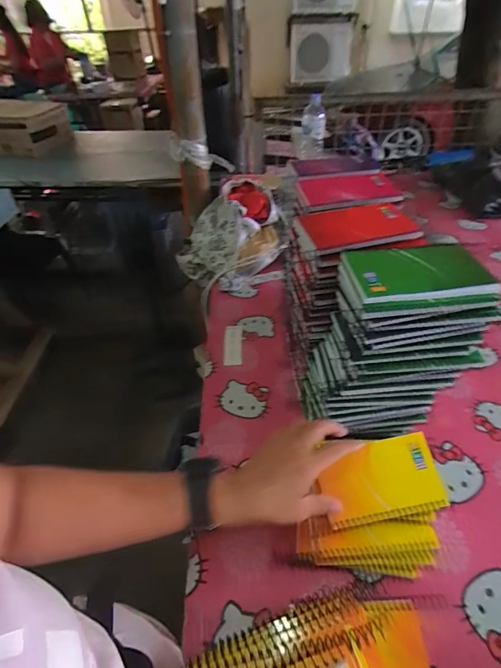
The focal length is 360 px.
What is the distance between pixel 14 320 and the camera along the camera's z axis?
1403mm

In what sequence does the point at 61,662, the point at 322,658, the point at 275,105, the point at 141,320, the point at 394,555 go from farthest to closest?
the point at 141,320, the point at 275,105, the point at 394,555, the point at 322,658, the point at 61,662

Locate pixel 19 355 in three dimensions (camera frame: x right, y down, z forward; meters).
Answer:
(-0.941, 0.089, 1.465)

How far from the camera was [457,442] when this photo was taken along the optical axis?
526 millimetres

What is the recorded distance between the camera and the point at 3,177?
6.038 feet

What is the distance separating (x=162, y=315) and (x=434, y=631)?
1599 millimetres

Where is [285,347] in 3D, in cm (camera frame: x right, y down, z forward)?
(6.6, 2.6, 66.6)

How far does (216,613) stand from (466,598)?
272 millimetres

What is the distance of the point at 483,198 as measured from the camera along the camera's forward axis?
39.92 inches

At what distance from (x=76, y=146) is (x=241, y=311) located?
2.018m

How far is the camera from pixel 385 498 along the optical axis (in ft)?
1.318

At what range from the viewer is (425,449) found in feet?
1.381

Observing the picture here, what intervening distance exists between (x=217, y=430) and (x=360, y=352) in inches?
11.32

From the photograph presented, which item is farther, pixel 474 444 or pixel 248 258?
pixel 248 258

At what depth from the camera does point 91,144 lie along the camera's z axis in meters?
2.082

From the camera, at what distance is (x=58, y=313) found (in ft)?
6.097

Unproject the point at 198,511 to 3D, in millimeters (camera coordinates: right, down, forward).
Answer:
(-46, 158, 322)

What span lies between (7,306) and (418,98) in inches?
66.88

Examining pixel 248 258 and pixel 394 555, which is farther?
pixel 248 258

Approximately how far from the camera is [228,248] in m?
0.841

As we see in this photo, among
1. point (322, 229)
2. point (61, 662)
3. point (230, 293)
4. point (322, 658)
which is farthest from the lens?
point (230, 293)

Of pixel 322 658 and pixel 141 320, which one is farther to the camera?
pixel 141 320

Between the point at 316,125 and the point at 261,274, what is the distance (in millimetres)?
640
